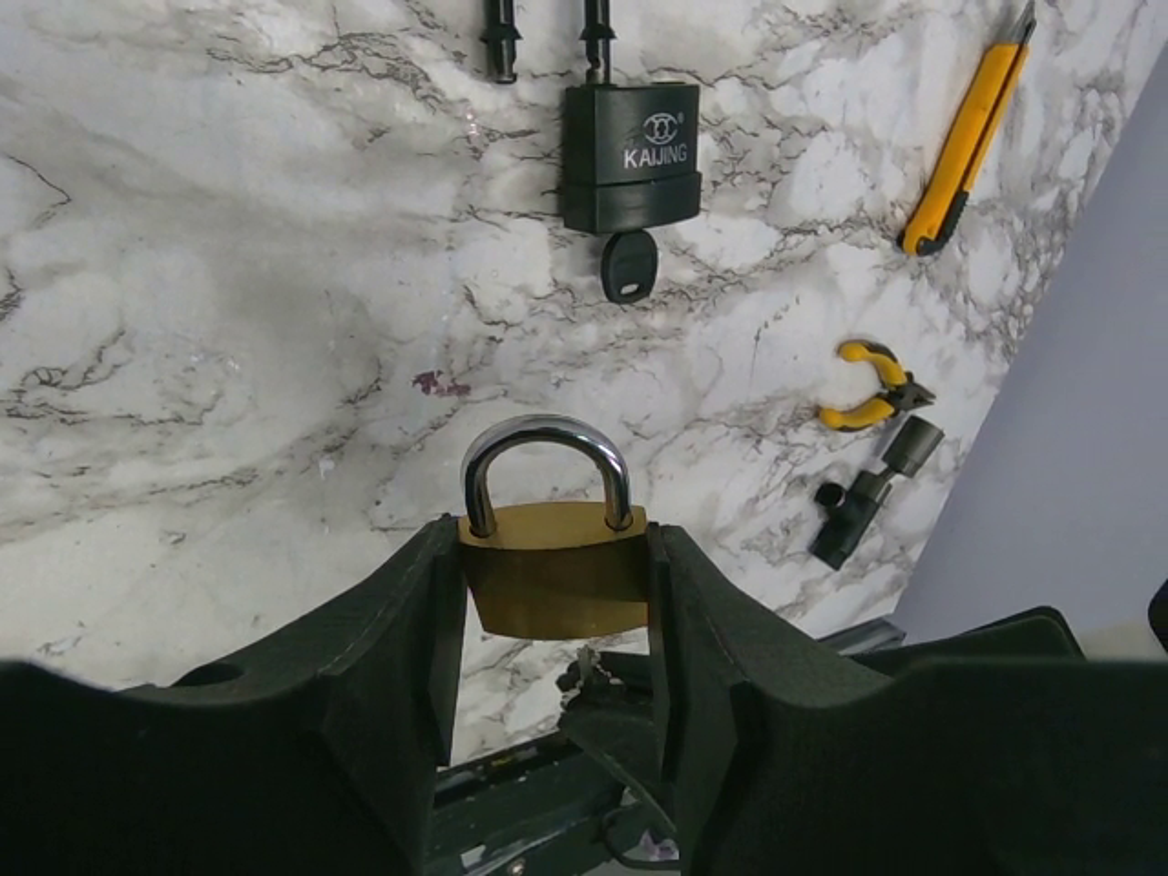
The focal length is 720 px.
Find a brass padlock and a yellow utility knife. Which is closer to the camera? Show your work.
Brass padlock: at (557, 570), depth ≈ 12.8 cm
Yellow utility knife: at (982, 108), depth ≈ 40.8 cm
Compare the depths: 12.8 < 40.8
Closer to the camera: brass padlock
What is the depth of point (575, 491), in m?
0.343
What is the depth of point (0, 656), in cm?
20.6
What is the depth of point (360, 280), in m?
0.232
